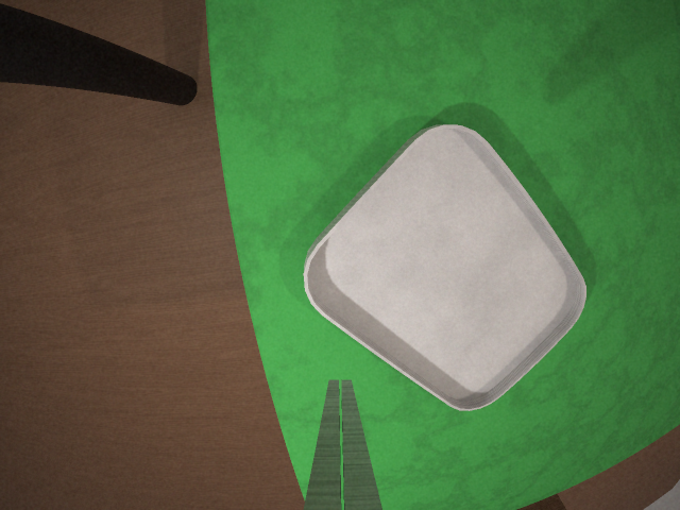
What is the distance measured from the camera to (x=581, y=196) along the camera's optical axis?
234 millimetres

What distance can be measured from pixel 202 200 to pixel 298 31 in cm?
85.4

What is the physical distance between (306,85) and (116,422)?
5.385ft

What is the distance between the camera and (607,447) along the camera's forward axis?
373mm

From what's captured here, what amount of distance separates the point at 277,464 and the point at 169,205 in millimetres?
1159

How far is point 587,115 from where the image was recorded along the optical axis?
213 millimetres

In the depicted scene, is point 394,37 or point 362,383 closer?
point 394,37

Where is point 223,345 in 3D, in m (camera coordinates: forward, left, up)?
(1.116, 0.392, -0.306)

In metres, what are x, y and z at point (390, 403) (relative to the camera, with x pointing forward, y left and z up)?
(0.283, -0.043, -0.128)

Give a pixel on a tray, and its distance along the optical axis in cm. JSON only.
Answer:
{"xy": [447, 270], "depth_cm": 24.2}

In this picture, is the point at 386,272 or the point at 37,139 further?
the point at 37,139

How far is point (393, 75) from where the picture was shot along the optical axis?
7.81 inches

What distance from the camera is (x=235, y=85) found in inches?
7.59

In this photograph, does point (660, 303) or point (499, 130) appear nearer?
point (499, 130)

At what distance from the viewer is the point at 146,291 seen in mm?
1031

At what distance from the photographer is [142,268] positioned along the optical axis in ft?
3.294

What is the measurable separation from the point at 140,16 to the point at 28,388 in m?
1.677

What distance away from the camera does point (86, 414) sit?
1.200 meters
